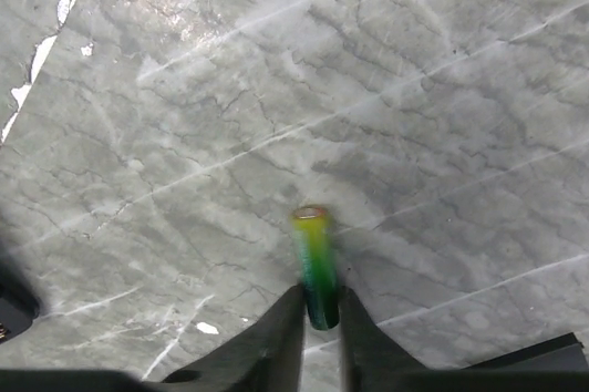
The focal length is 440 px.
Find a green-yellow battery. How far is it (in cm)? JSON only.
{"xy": [313, 251], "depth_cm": 13.5}
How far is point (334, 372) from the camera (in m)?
0.172
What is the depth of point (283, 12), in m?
0.105
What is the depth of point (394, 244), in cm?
13.9
